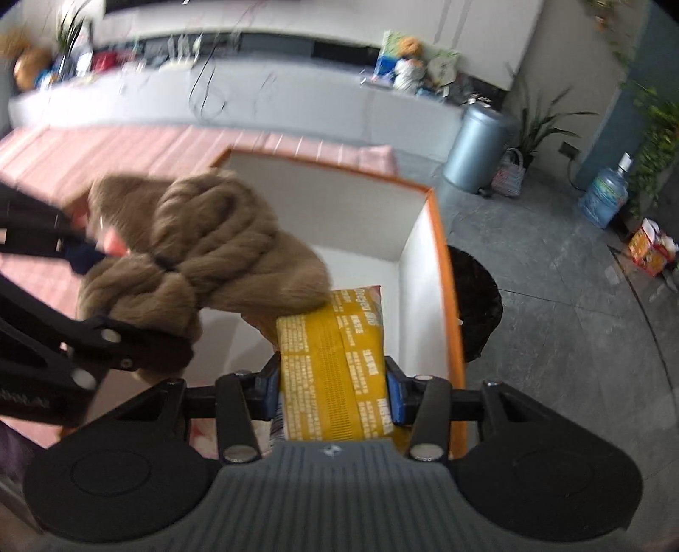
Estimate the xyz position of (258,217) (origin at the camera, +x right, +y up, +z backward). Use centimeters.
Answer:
(-4.7, 4.2, -18.9)

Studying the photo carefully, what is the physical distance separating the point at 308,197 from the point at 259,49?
159.7 cm

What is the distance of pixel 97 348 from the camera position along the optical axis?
92mm

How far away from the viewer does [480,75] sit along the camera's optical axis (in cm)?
132.7

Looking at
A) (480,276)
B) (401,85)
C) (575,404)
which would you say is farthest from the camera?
(401,85)

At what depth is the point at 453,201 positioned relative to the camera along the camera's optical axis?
1362 millimetres

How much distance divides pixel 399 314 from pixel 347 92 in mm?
1347

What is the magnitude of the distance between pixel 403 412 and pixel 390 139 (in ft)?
5.289

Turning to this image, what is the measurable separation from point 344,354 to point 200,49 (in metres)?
1.890

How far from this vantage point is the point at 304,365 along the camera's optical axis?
0.131 metres

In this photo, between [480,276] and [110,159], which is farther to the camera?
[480,276]

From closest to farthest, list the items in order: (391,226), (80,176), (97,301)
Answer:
(97,301) → (391,226) → (80,176)

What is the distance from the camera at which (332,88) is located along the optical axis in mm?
1289

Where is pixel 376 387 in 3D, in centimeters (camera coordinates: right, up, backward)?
(1.6, -4.0, -12.0)

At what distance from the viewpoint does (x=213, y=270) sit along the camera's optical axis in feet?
0.511

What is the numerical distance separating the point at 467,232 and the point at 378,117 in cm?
70.9

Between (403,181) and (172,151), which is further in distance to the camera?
(172,151)

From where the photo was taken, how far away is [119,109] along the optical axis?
4.278ft

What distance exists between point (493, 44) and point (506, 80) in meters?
0.226

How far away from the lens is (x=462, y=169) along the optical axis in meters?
1.366

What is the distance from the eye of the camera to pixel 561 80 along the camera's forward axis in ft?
3.951

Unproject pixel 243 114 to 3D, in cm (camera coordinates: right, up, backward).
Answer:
(-46.5, 87.2, -140.5)

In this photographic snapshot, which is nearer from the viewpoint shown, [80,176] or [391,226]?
[391,226]
